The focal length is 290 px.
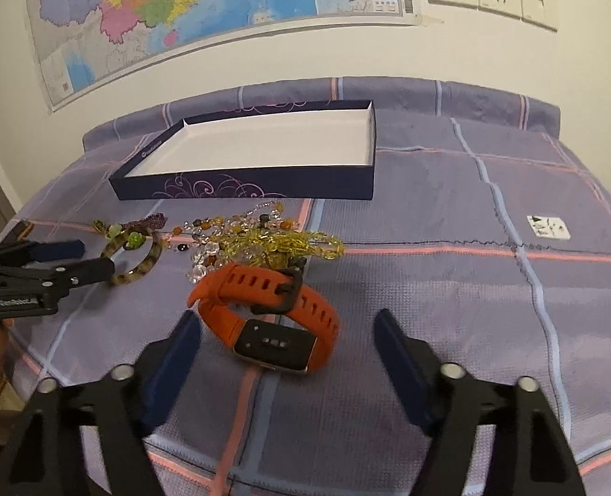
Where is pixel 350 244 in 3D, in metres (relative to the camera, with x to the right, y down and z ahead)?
(0.031, -0.002, 0.197)

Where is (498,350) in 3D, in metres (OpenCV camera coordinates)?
(0.106, 0.056, 0.122)

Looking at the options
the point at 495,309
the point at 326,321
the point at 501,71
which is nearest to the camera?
the point at 326,321

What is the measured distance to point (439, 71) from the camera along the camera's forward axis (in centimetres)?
36.5

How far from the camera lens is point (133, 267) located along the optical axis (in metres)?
0.208

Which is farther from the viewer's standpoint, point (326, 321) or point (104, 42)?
point (104, 42)

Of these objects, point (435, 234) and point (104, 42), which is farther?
point (104, 42)

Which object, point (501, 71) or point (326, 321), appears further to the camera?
point (501, 71)

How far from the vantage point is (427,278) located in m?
0.167

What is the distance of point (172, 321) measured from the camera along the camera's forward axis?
0.547 feet

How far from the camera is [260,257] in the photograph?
181mm

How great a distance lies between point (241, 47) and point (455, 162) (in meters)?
0.397

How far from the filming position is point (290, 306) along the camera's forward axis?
0.099 m

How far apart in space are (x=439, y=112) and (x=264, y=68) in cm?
30.4

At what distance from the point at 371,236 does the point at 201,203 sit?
16.3 centimetres

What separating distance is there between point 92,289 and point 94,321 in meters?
0.038

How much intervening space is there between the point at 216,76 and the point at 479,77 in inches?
18.43

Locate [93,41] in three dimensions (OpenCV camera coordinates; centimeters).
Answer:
(-47.4, -47.1, 38.3)

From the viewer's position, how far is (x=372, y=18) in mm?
331

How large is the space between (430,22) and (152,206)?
18.81 inches

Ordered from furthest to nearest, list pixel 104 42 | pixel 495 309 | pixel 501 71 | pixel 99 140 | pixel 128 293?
pixel 99 140 > pixel 104 42 > pixel 501 71 > pixel 128 293 > pixel 495 309

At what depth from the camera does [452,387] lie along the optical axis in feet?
0.219

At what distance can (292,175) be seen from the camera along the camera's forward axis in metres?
0.229
